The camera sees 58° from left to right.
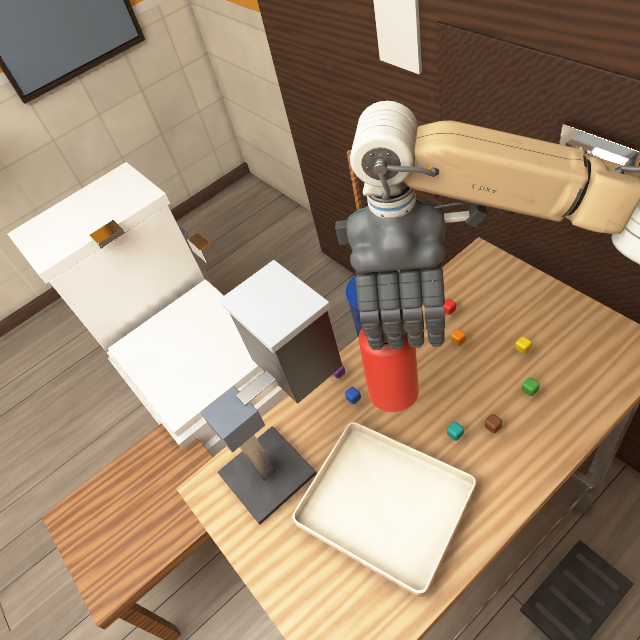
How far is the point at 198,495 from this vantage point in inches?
43.70

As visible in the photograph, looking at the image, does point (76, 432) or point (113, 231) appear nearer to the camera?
point (113, 231)

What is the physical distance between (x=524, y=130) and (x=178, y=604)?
1.65 metres

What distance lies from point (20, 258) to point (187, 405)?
1.45m

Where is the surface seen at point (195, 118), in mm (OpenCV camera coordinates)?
(-598, -969, 2758)

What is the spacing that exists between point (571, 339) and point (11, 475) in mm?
2041

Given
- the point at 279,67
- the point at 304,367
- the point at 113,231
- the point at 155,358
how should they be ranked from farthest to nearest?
the point at 279,67 → the point at 155,358 → the point at 113,231 → the point at 304,367

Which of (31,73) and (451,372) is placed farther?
(31,73)

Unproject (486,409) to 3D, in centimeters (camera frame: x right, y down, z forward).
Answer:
(32.2, 17.3, 111.0)

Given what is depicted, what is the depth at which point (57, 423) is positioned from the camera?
2.29 meters

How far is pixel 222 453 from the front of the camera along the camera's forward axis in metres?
1.16

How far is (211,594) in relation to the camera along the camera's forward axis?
1.77 m

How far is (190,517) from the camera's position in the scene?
57.45 inches

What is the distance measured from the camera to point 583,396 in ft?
3.58

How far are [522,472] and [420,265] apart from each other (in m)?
0.51

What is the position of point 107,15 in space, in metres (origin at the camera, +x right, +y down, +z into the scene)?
(-0.834, -1.196, 2.253)

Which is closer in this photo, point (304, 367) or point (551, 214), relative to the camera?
point (551, 214)

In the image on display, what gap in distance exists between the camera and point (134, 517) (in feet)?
4.88

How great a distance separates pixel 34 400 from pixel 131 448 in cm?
101.3

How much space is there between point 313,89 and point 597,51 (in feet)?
3.26

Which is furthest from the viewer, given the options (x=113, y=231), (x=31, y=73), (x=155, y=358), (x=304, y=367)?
(x=31, y=73)

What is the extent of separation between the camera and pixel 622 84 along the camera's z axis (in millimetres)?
1037

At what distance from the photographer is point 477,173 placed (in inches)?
24.78
